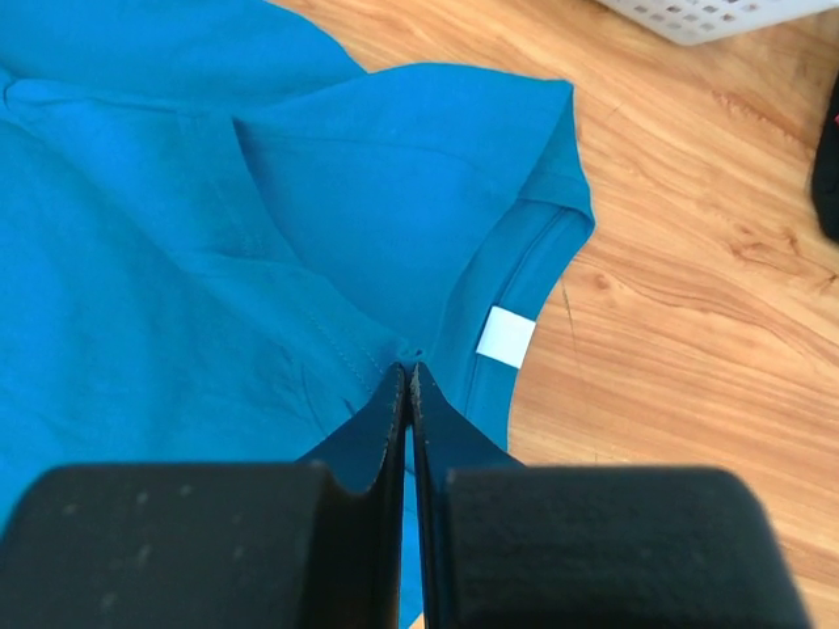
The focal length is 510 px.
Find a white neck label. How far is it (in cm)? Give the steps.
Pixel: (507, 333)
Endpoints: (497, 359), (515, 314)
Size in the image = √((515 - 497)² + (359 - 314)²) = 48 px
Physical size ≈ 2.5 cm
Depth = focal length · physical size / size in the image = 510 · 2.5 / 48 = 26.6 cm
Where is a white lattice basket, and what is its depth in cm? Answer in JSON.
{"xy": [688, 22], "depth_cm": 26.1}
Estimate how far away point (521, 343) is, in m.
0.257
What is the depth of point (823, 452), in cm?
31.7
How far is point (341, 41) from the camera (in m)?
0.245
